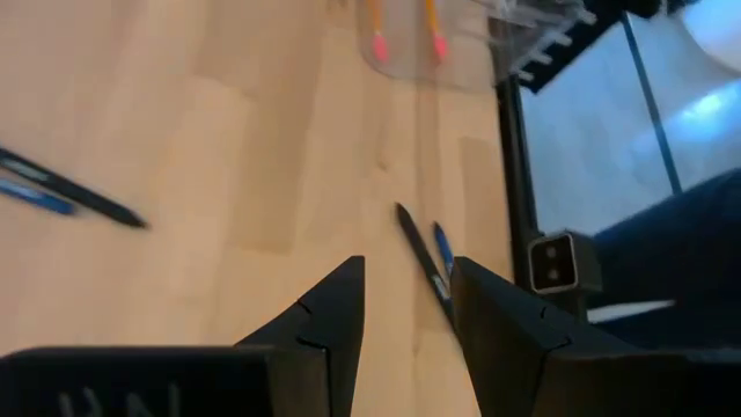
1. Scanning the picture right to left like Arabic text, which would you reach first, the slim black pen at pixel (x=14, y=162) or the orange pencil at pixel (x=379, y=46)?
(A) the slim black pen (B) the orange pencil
B
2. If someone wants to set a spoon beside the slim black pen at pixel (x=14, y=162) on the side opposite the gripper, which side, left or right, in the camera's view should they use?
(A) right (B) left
B
